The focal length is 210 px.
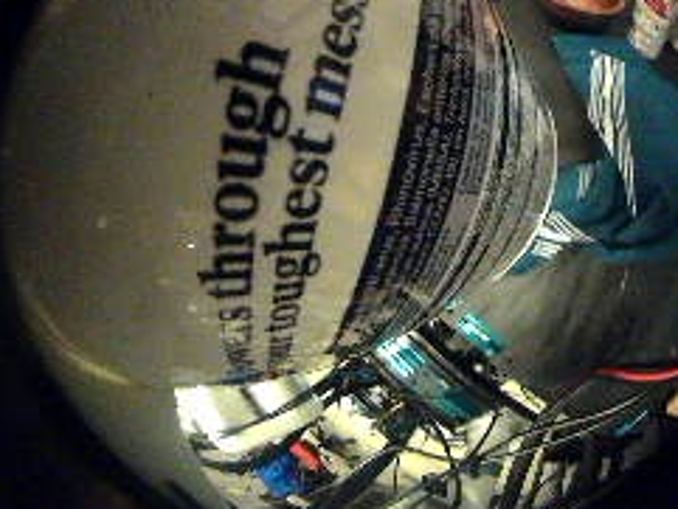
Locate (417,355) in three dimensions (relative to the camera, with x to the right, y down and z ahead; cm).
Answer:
(16.5, 24.4, 46.8)

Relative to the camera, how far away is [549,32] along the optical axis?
0.315ft

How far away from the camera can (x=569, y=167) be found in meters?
0.165

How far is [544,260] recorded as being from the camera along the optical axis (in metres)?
0.228

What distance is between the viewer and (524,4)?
0.094 metres

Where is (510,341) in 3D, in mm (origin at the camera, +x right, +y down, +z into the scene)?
(261, 170, 281)

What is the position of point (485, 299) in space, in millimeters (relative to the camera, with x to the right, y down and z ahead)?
(227, 90, 303)

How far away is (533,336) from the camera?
0.832ft

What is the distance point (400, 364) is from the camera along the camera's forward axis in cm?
51.0

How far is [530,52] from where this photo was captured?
0.143 m

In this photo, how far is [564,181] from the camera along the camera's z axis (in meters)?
0.176

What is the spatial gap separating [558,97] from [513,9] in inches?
9.45

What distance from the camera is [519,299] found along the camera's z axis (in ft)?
0.868
